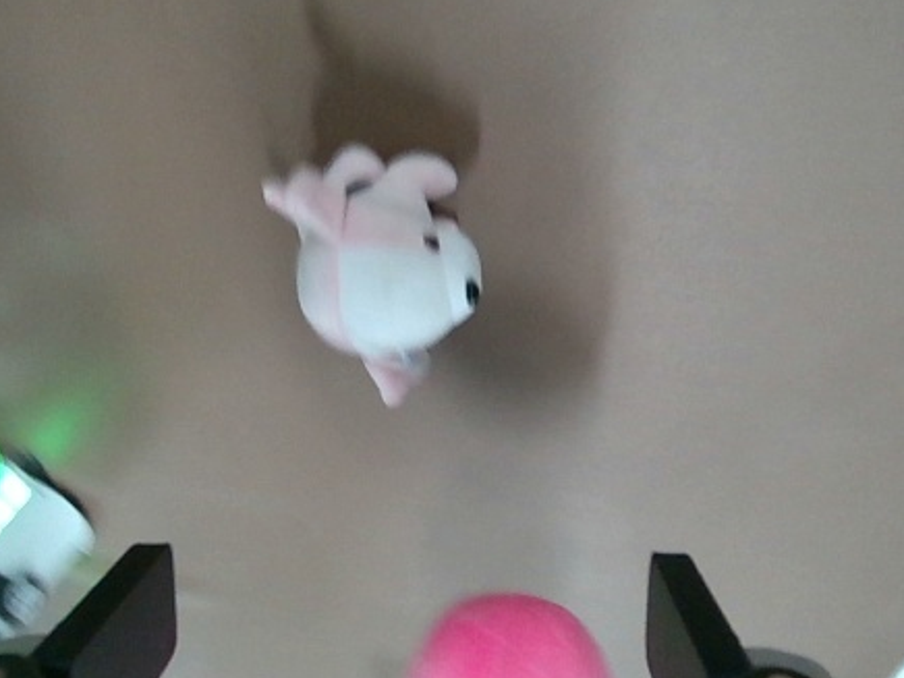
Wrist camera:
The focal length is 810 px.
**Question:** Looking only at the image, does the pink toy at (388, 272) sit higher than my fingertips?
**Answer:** yes

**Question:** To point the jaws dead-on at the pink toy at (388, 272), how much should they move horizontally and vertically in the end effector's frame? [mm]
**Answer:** 41 mm left, then 44 mm up

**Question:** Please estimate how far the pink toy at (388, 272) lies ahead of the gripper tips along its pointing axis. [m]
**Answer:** 0.397 m

